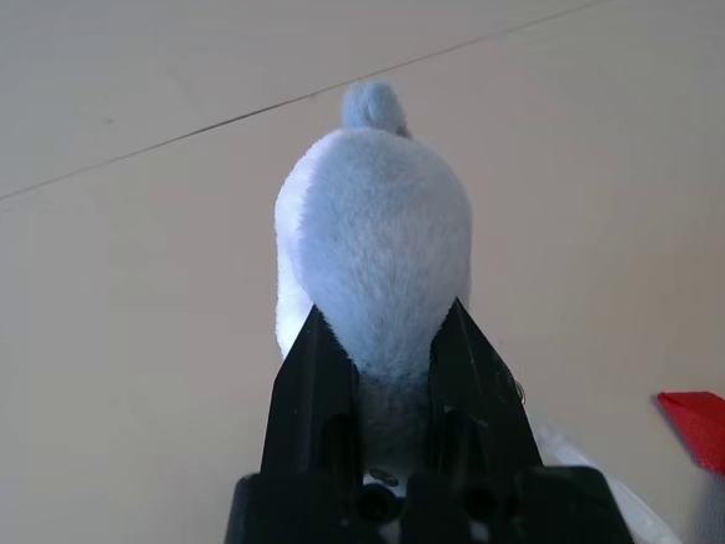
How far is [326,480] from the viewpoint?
0.063 meters

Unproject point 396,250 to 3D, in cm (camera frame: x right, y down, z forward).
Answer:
(0.6, -0.4, 9.3)

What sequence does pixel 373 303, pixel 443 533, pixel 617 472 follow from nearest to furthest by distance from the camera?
1. pixel 443 533
2. pixel 373 303
3. pixel 617 472

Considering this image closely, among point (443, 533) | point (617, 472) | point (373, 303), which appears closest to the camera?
point (443, 533)

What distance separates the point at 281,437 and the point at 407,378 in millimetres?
28

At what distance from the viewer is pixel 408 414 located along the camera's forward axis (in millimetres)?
93

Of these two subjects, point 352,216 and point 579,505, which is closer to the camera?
point 579,505

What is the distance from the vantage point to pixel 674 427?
0.542 ft

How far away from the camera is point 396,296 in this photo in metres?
0.092

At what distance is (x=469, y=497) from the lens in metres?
0.062

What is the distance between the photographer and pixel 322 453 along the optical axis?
71 mm

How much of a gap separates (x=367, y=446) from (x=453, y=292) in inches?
1.35

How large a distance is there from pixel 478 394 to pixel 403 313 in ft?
0.066

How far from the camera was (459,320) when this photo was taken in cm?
9.8

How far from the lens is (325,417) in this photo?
7.6 centimetres

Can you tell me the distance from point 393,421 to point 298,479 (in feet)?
0.108

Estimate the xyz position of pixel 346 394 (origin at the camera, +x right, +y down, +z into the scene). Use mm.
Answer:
(-3, 20, 81)

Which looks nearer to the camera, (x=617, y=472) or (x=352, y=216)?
(x=352, y=216)

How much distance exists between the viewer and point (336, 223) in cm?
9.6

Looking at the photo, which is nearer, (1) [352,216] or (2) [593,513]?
(2) [593,513]

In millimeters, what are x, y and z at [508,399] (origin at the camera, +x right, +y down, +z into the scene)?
(24, 21, 80)

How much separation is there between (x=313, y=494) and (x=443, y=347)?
0.039m
